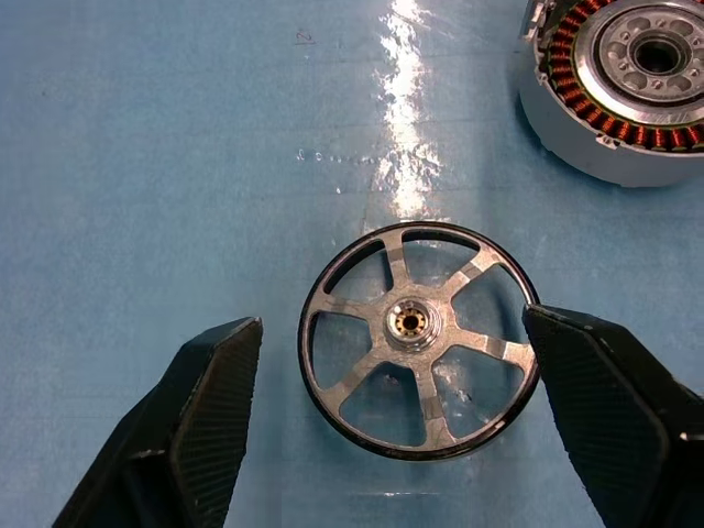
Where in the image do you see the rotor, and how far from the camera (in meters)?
(418, 338), 0.139 meters

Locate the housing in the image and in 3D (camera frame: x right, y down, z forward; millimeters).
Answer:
(627,92), at (101, -65, 158)

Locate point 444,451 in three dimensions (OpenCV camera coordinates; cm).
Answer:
(2.7, 5.3, 12.6)

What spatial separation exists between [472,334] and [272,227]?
0.094 metres

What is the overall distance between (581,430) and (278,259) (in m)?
0.130

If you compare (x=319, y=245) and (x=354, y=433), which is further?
(x=319, y=245)

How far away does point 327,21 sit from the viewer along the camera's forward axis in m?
0.206

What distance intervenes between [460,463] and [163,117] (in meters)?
0.196

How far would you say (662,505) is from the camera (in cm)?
6.1

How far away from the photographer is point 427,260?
0.173m

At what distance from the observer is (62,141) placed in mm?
205

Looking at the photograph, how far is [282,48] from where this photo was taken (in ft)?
0.674

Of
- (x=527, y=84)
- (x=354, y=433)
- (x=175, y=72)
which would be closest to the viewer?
(x=354, y=433)

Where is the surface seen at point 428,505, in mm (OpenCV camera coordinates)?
(26, 81, 148)

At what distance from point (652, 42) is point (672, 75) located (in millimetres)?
15

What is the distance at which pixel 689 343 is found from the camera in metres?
0.161

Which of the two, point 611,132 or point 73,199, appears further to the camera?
point 73,199

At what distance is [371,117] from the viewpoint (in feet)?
0.632

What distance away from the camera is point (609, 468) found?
2.79 inches
